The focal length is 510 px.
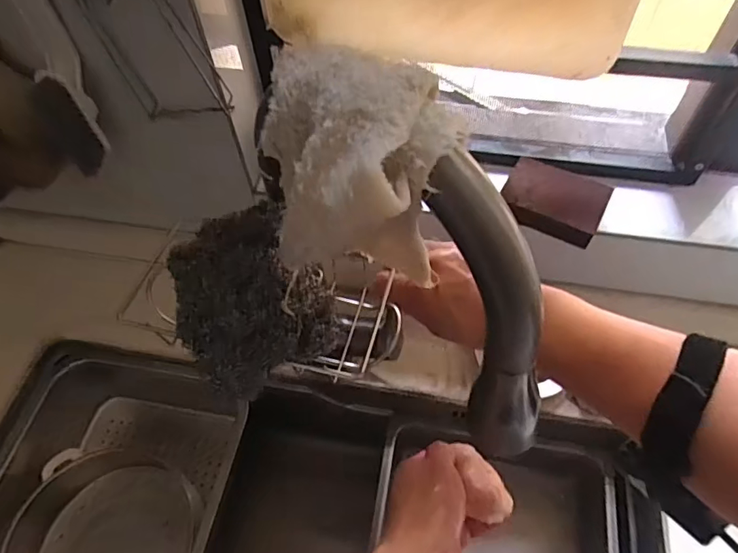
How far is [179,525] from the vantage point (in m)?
0.608

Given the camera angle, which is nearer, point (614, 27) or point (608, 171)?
point (614, 27)

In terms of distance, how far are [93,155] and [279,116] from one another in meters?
0.330

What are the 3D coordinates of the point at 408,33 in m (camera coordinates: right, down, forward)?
(0.031, -0.192, 0.401)

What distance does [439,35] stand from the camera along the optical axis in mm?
398

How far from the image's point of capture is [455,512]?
347mm

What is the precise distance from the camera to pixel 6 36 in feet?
1.421

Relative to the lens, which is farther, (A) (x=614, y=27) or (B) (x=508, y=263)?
(A) (x=614, y=27)

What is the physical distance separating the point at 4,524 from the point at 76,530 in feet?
0.244

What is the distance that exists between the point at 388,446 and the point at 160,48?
48.0 centimetres

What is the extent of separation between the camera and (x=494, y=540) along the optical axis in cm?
65.0

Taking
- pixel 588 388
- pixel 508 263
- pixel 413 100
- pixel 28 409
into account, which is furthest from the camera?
pixel 28 409

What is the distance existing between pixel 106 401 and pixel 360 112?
65.6 centimetres

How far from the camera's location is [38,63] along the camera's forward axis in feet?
1.442

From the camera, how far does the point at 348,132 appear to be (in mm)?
205

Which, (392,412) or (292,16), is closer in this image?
(292,16)

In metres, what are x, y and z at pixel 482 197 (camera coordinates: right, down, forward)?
(0.047, -0.033, 0.210)

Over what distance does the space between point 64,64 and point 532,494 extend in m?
0.709

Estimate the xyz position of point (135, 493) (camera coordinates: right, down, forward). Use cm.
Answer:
(-28.9, 26.9, 63.2)

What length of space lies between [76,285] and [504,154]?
0.551 meters

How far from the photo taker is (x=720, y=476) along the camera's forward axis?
25.7 cm

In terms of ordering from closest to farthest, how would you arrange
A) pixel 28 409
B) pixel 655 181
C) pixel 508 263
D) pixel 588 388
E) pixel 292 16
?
pixel 508 263
pixel 588 388
pixel 292 16
pixel 655 181
pixel 28 409

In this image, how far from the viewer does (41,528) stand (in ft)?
1.931
